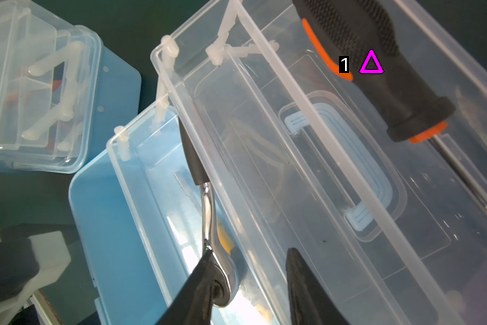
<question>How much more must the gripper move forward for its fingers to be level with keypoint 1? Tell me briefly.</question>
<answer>Looks like 1.2 in.</answer>
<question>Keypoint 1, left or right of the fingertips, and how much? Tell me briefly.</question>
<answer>2.3 in to the right, more or less.</answer>
